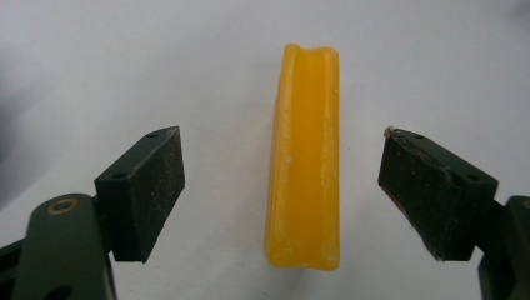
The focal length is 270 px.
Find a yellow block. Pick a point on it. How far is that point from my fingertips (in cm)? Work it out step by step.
Where the fingertips would meet: pixel (277, 138), depth ≈ 10.8 cm
Yellow block: pixel (303, 239), depth ≈ 11.2 cm
Forward = object depth − fingertip depth = 11.2 − 10.8 = 0.4 cm
Right of the fingertips ≈ 1.1 cm
Down from the fingertips ≈ 4.2 cm
Distance = √(forward² + right² + down²) = √(0.4² + 1.1² + 4.2²) = 4.4 cm
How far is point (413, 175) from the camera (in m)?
0.086
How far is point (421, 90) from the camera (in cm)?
21.2
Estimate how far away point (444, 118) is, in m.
0.206
